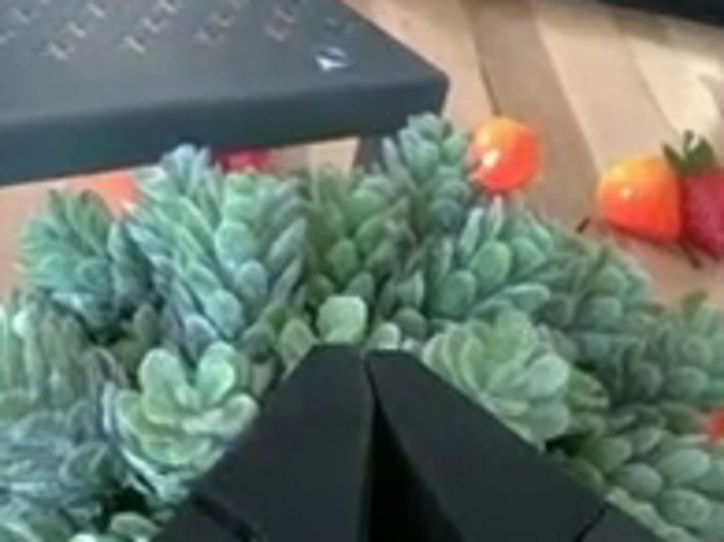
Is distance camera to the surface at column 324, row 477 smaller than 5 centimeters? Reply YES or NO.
NO.
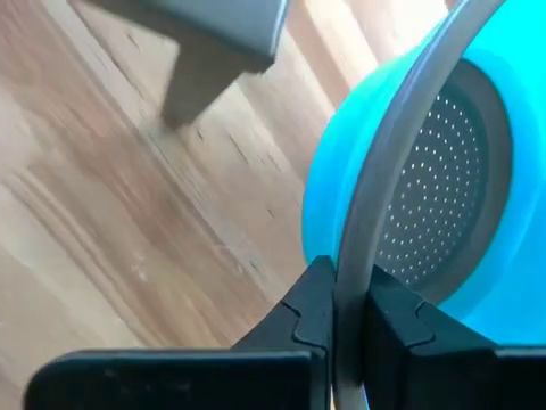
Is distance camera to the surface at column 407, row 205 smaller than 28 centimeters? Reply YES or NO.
YES.
